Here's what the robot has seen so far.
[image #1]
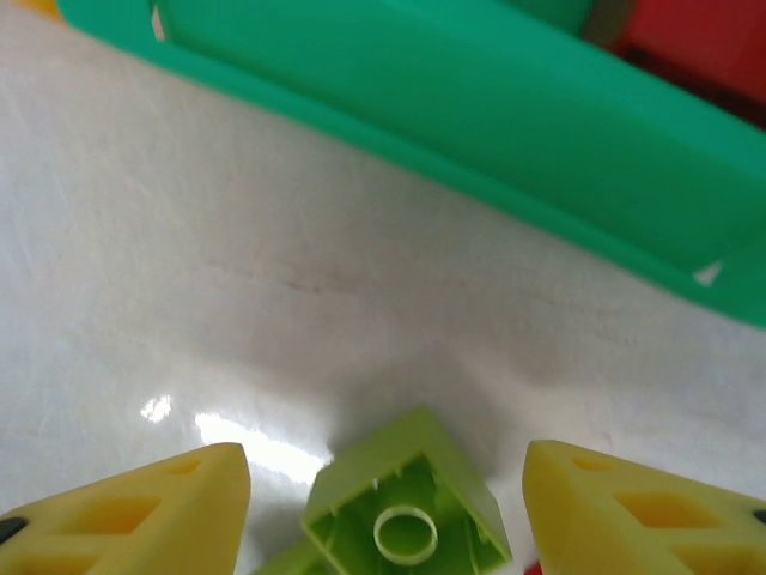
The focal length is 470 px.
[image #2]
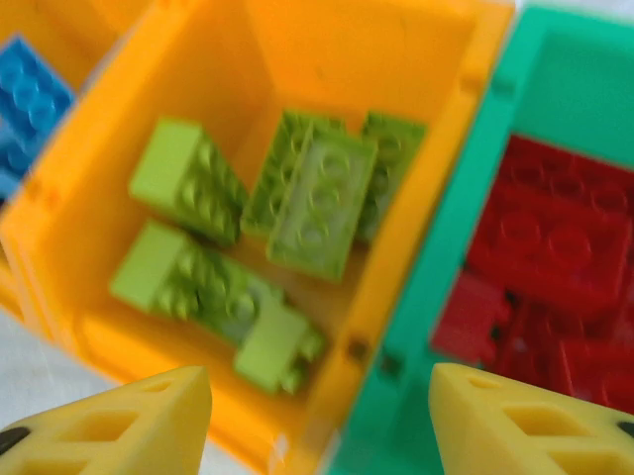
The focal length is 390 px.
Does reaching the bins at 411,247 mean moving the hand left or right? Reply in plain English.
To grasp the bins at 411,247, the jaws have to slide right.
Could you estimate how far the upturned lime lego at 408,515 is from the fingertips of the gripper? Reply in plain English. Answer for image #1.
Distance from the claw tips to the upturned lime lego at 408,515 is estimated at 1.2 centimetres.
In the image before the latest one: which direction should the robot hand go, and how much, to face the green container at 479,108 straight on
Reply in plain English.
The lateral and vertical move bringing the gripper in line with the green container at 479,108 is 1.2 centimetres to the right and 6.7 centimetres up.
